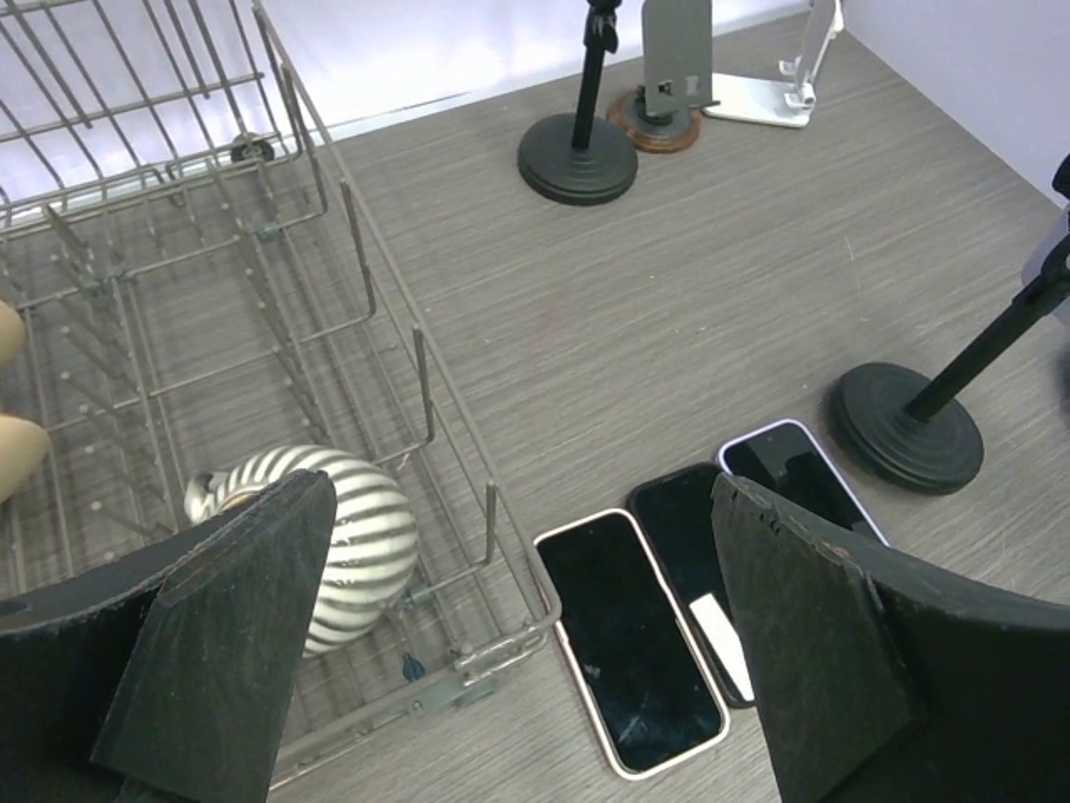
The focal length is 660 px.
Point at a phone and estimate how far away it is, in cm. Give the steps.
Pixel: (647, 690)
Opposite edges: (577, 523), (678, 762)
Size in pixels = sqrt((678 - 577)^2 + (762 - 523)^2) = 259 px
Physical size: about 14.9 cm
Distance from the camera = focal length * physical size / size in pixels = 660 * 14.9 / 259 = 38.0 cm
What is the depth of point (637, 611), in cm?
40.5
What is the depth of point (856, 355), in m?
0.528
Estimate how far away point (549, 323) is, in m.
0.521
